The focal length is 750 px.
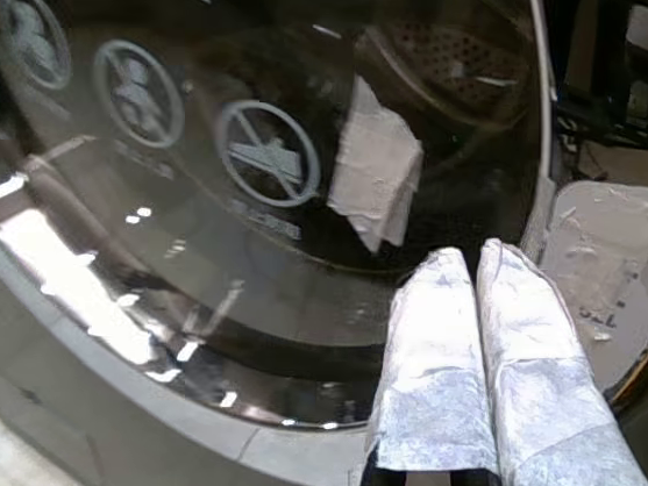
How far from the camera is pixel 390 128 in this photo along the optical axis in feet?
1.05

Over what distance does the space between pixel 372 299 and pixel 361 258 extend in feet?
0.08

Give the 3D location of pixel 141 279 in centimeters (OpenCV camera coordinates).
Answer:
(-11.8, 2.5, 51.3)

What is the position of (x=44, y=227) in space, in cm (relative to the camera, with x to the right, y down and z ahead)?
(-19.0, -1.0, 54.8)

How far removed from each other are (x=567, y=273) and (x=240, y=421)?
26.2cm

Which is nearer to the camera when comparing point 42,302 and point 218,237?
point 218,237

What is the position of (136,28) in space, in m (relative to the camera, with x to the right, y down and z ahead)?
(-0.086, -0.100, 0.374)

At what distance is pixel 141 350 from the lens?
535 millimetres

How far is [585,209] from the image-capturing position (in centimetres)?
27.6

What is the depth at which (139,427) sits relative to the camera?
0.64 metres

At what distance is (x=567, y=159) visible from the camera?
0.27 metres

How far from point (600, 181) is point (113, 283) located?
36.8 cm

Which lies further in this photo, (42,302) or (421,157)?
(42,302)

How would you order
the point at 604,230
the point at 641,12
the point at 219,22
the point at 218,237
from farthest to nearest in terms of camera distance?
1. the point at 218,237
2. the point at 219,22
3. the point at 604,230
4. the point at 641,12

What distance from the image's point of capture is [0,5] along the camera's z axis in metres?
0.43

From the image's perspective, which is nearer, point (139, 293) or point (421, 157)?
point (421, 157)

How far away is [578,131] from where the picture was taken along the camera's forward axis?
0.26 metres

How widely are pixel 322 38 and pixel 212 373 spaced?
267mm

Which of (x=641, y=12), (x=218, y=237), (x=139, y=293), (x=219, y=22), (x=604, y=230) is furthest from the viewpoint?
(x=139, y=293)

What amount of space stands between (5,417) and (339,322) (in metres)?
0.54

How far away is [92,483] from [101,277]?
1.132 ft

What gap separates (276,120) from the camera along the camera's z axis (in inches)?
13.96

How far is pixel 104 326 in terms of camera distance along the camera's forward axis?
0.54 meters
